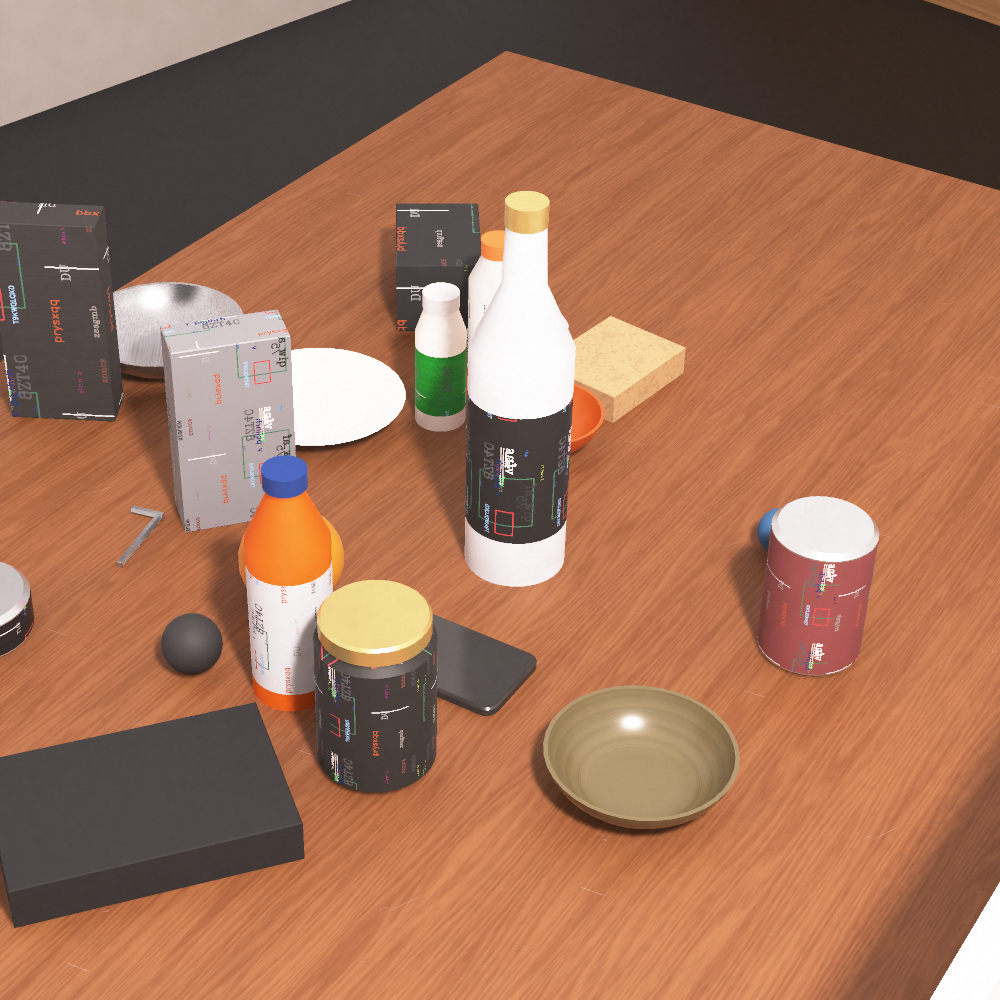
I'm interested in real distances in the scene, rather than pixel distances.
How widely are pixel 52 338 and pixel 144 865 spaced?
54.7 centimetres

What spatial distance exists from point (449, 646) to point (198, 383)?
0.877ft

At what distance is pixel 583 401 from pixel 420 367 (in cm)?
13.9

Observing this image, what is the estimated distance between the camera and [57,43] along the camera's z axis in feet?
13.77

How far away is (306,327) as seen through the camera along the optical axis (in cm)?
178.8

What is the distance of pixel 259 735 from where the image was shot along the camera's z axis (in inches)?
51.56

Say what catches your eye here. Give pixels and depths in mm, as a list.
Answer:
- box [58, 312]: 1599 mm
- bottle [440, 360]: 1618 mm

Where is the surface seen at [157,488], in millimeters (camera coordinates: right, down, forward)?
(-271, -9, 1585)

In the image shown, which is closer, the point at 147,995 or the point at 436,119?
the point at 147,995

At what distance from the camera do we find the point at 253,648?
1364 mm

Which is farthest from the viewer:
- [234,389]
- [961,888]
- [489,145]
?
[489,145]

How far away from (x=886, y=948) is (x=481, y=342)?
489 millimetres

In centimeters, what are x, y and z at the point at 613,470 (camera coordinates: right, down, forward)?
(9.2, -2.4, 162.0)

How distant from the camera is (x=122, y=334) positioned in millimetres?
1755

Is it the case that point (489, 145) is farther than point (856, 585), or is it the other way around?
point (489, 145)

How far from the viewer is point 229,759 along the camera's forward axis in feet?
4.24

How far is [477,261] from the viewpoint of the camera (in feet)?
5.76

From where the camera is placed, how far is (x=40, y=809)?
1250mm
